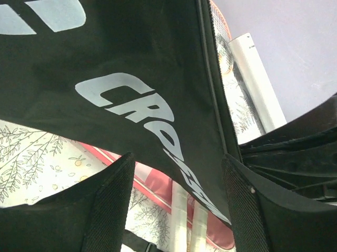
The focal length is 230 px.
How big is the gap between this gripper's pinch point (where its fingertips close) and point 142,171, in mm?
223

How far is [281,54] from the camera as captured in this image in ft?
2.148

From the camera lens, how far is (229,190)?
126 mm

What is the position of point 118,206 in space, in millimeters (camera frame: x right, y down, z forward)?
(-24, 40, 113)

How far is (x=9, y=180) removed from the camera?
266 millimetres

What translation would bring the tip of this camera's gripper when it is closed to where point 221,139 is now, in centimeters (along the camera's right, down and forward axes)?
(3.0, -1.0, 0.8)

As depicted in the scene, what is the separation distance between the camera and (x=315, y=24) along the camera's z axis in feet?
1.877

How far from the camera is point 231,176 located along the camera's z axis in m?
0.122

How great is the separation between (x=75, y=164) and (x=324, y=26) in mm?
666

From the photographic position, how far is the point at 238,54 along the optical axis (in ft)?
2.036

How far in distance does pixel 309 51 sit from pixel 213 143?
2.018 ft

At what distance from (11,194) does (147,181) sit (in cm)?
17.5

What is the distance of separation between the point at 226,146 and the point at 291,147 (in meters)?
0.054

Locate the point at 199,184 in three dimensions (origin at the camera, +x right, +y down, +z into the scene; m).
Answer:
(0.033, 0.063, 0.241)

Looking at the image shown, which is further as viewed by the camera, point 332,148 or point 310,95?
point 310,95

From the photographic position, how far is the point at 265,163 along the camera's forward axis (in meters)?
0.177

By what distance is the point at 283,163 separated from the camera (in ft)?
0.545

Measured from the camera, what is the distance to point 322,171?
0.138 meters

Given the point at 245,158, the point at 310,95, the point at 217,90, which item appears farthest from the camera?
the point at 310,95

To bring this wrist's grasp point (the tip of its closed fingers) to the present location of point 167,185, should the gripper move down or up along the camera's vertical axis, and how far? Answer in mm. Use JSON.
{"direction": "down", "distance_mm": 80}

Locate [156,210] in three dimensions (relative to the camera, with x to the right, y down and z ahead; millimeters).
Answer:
(-20, 140, 373)

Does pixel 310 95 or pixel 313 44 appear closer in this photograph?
pixel 313 44

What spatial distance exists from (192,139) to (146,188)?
0.202m

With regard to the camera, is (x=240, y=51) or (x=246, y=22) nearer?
(x=240, y=51)

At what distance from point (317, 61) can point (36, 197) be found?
71.9cm

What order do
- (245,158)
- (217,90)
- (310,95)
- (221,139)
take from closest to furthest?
(217,90) < (221,139) < (245,158) < (310,95)

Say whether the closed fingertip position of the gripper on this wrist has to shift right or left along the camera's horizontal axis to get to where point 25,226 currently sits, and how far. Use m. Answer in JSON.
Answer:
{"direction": "left", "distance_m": 0.038}
